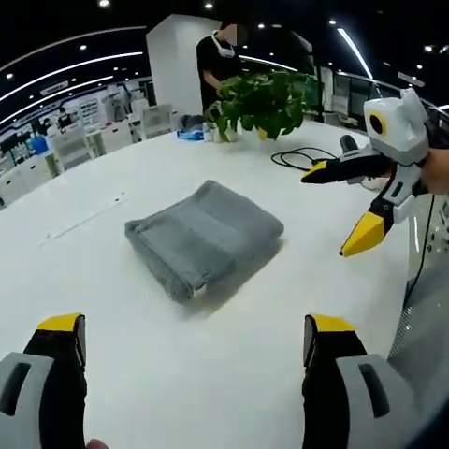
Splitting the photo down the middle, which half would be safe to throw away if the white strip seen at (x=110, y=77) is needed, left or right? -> right
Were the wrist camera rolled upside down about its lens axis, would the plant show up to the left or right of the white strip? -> left
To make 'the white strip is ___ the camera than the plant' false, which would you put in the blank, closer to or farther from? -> closer to
